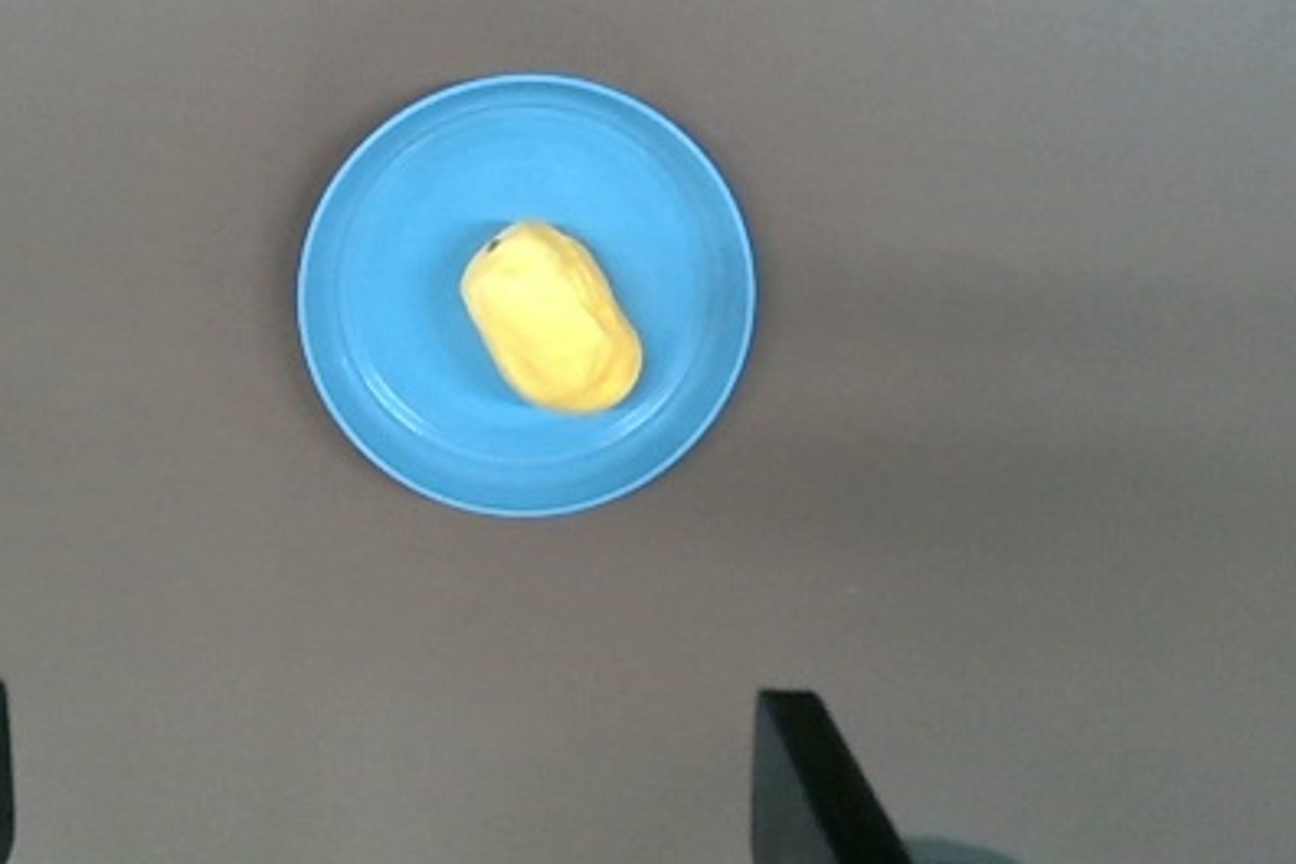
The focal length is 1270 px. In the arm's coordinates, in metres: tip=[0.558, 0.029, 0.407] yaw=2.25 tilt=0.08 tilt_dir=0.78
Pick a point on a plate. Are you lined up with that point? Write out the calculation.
Plate: at (387, 289)
Where the gripper would land: (435, 219)
Offset right in the picture ~ -0.022 m
Offset up in the picture ~ -0.032 m
Picture right, in the arm's axes = (cos(yaw), sin(yaw)) = (cos(2.25), sin(2.25)) = (-0.628, 0.778)
Picture up, in the arm's axes = (-sin(yaw), cos(yaw)) = (-0.778, -0.628)
Move = offset right * picture right + offset up * picture up = -0.022 * (-0.628, 0.778) + (-0.032) * (-0.778, -0.628) = (0.039, 0.003) m
New position = tip + move = (0.558, 0.029) + (0.039, 0.003) = (0.597, 0.032) m
Length of the move = sqrt(0.039**2 + 0.003**2) = 0.039 m
Lined up (within 0.02 m)? 0.039 >= 0.02, so no
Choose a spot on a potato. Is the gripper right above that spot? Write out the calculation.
Potato: at (551, 312)
Where the gripper would land: (435, 219)
Offset right in the picture ~ 0.047 m
Offset up in the picture ~ -0.032 m
Picture right, in the arm's axes = (cos(yaw), sin(yaw)) = (cos(2.25), sin(2.25)) = (-0.628, 0.778)
Picture up, in the arm's axes = (-sin(yaw), cos(yaw)) = (-0.778, -0.628)
Move = offset right * picture right + offset up * picture up = 0.047 * (-0.628, 0.778) + (-0.032) * (-0.778, -0.628) = (-0.005, 0.057) m
New position = tip + move = (0.558, 0.029) + (-0.005, 0.057) = (0.553, 0.086) m
Length of the move = sqrt((-0.005)**2 + 0.057**2) = 0.057 m
Lined up (within 0.02 m)? 0.057 >= 0.02, so no
